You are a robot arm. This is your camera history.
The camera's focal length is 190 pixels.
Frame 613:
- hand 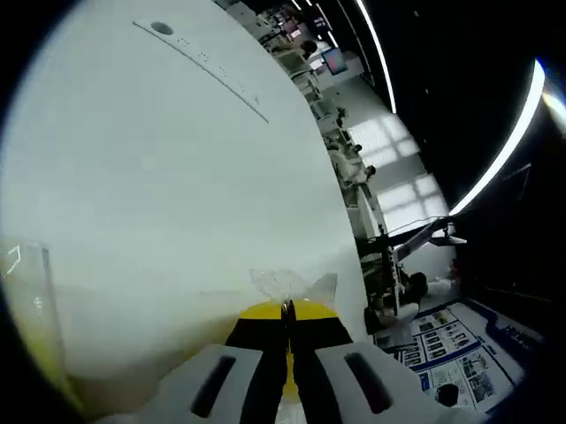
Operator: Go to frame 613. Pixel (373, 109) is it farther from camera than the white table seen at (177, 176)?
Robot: Yes
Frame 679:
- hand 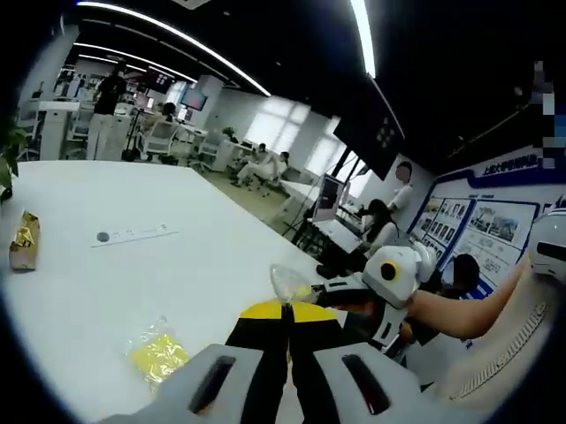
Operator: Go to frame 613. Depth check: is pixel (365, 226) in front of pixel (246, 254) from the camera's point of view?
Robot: No
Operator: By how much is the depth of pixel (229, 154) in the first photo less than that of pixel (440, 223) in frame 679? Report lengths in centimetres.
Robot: 207.3 centimetres
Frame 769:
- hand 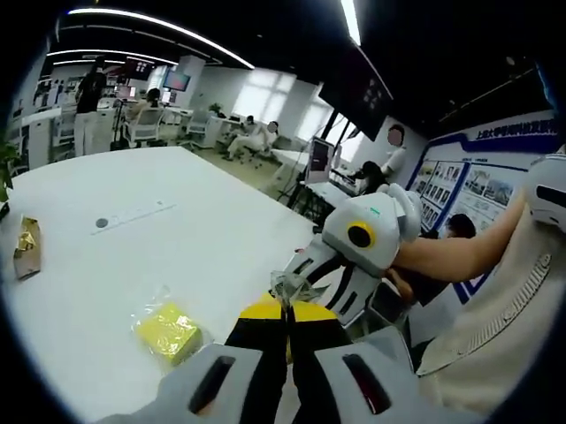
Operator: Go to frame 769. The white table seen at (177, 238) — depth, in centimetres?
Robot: 42.0 centimetres
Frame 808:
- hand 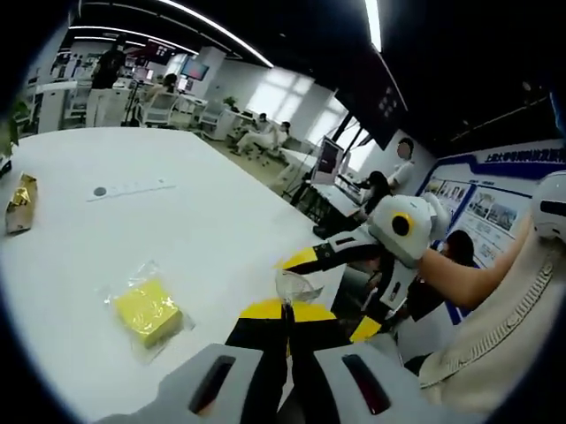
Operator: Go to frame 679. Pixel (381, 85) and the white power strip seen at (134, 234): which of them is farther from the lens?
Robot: Pixel (381, 85)
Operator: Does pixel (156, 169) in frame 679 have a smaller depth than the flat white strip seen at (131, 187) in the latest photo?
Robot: No
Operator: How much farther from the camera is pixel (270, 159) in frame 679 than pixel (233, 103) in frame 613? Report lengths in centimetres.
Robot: 398.3 centimetres
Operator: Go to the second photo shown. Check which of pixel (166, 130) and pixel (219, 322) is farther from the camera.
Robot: Pixel (166, 130)
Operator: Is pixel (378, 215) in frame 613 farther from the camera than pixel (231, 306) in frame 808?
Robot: Yes
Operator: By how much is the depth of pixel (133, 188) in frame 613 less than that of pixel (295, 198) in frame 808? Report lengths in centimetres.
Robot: 96.6 centimetres
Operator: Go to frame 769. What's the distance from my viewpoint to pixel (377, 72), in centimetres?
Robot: 70.8 centimetres
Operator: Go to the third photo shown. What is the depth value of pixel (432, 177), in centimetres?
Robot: 255.4 centimetres
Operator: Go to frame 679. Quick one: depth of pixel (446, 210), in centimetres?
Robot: 223.5 centimetres
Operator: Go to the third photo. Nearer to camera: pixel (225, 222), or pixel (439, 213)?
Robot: Pixel (225, 222)
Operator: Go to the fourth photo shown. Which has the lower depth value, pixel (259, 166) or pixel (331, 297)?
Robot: Pixel (331, 297)
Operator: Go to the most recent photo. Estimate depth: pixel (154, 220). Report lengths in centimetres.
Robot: 36.0 centimetres
